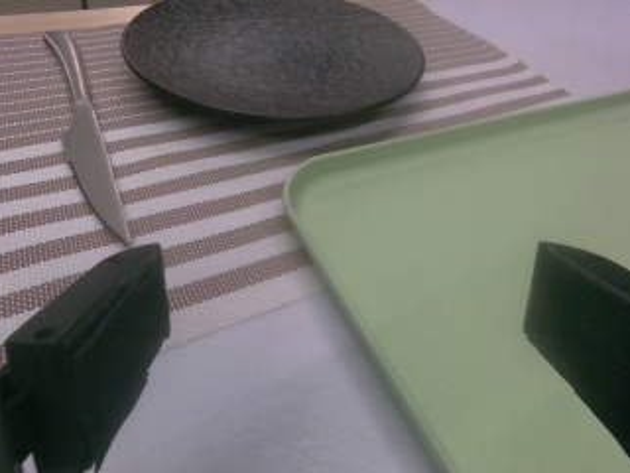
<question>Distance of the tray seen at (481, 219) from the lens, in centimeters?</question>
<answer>22.4 cm</answer>
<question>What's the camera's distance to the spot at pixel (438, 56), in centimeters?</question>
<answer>36.0 cm</answer>
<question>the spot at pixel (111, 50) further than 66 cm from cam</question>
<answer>nope</answer>
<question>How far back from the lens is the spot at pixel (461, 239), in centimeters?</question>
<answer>21.3 cm</answer>
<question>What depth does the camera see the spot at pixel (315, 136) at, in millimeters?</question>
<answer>261 mm</answer>
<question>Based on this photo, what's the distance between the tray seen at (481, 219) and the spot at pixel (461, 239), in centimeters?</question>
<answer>2.0 cm</answer>
